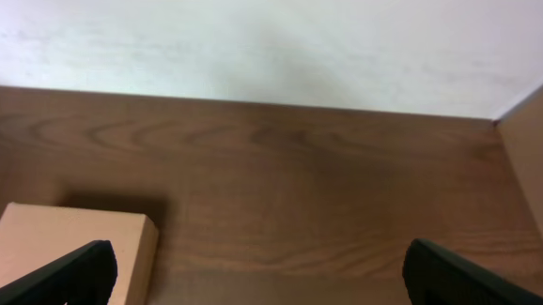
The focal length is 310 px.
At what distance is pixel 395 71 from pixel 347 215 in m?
0.292

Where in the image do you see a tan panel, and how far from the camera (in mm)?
[534,171], 625 mm

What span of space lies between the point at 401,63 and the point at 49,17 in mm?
621

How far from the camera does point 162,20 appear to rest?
0.490 metres

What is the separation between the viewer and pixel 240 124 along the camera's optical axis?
0.647m

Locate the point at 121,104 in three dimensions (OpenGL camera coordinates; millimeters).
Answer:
(-323, 103, -639)

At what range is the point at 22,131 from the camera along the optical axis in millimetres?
583

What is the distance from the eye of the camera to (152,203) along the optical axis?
544 mm

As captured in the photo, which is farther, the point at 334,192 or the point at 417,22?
the point at 334,192

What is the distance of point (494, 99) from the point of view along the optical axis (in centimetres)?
66.7

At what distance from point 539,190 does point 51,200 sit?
91.9 centimetres

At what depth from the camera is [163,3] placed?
1.520 ft

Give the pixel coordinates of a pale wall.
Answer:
(240,39)

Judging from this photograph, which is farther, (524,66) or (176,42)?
(524,66)

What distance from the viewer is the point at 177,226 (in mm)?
530

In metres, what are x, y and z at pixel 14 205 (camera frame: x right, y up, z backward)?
(-0.368, -0.077, -0.416)

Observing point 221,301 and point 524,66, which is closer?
point 221,301

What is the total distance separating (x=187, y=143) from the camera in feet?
2.008

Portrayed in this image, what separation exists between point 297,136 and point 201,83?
22.8 cm
